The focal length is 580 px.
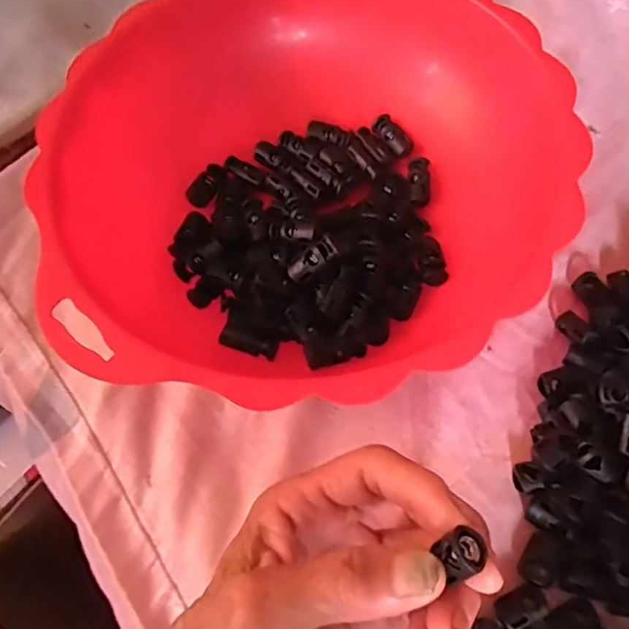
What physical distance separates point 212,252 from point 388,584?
179 millimetres

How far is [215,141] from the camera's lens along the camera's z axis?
334mm

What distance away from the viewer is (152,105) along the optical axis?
30.6 cm

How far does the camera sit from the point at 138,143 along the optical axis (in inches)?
12.20

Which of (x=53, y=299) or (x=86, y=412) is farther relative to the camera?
(x=86, y=412)

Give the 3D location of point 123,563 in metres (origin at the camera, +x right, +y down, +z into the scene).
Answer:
(-0.085, 0.111, 0.271)

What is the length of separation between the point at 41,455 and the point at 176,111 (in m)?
0.19

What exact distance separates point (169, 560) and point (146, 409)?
7.0 cm

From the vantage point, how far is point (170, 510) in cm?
27.4

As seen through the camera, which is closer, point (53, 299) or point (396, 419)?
point (53, 299)

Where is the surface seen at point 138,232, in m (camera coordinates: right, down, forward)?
(-0.090, -0.042, 0.300)

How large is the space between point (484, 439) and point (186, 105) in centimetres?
23.2

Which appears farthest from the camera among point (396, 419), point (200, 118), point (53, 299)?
point (200, 118)

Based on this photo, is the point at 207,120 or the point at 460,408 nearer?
the point at 460,408

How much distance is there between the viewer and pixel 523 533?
0.824ft

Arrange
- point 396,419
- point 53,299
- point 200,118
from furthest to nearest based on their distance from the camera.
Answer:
1. point 200,118
2. point 396,419
3. point 53,299

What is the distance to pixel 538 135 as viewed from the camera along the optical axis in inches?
10.56

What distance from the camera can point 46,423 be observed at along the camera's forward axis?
295 mm

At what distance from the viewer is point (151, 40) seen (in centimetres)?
29.4

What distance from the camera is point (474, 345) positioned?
222mm

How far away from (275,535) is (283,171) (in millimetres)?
195

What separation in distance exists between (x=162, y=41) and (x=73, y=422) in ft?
0.65

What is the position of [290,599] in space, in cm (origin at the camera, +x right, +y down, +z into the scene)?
(-0.7, 8.7, 18.3)
